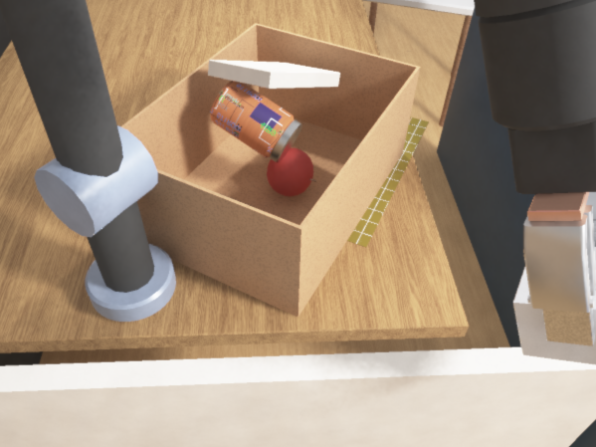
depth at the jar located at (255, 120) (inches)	30
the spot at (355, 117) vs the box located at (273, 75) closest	box located at (273, 75)
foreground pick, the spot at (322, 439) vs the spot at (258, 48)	spot at (322, 439)
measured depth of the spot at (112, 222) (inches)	24
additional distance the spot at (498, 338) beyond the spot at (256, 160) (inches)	18
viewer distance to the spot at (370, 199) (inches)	34
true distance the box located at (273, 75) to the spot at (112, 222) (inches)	11
